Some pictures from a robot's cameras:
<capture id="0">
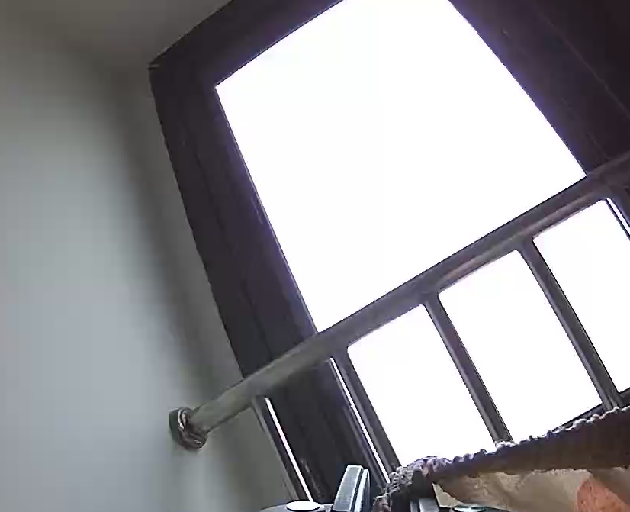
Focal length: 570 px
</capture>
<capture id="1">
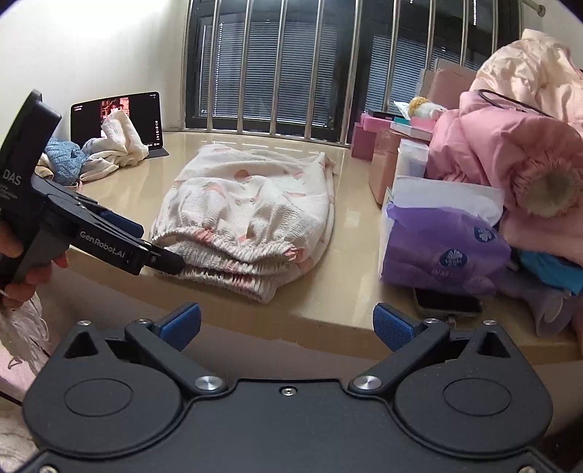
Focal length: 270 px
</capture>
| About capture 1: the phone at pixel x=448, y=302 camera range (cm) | 22.3 |
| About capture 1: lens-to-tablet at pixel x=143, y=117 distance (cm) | 65.9 |
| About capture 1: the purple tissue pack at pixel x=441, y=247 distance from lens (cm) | 21.5 |
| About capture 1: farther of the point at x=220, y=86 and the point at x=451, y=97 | point at x=220, y=86 |
